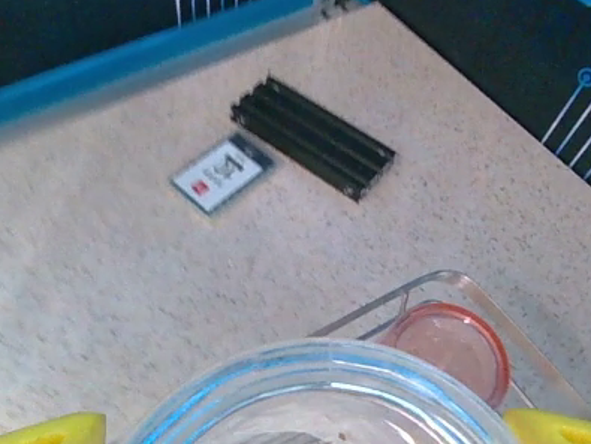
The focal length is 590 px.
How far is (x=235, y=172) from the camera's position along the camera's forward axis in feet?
1.688

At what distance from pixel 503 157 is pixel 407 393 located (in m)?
0.531

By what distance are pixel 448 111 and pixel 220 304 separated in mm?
315

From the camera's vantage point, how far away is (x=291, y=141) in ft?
1.764

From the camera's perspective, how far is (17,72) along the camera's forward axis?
0.565 m

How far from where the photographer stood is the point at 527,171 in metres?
0.565

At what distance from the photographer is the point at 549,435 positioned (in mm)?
78

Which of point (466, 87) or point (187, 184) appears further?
point (466, 87)

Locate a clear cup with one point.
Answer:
(271, 381)

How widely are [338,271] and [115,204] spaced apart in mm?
196

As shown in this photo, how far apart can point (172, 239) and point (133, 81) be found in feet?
0.672

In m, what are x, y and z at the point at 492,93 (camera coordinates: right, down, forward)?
(0.210, -0.137, 0.618)

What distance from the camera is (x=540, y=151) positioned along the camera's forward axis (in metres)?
0.583

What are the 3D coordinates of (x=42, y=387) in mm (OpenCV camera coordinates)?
(-176, 115, 406)

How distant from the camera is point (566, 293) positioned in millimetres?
491

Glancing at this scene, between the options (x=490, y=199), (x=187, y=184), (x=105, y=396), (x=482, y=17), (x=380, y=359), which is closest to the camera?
(x=380, y=359)

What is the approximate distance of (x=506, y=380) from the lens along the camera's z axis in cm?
26.7

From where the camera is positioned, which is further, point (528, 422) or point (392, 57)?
point (392, 57)
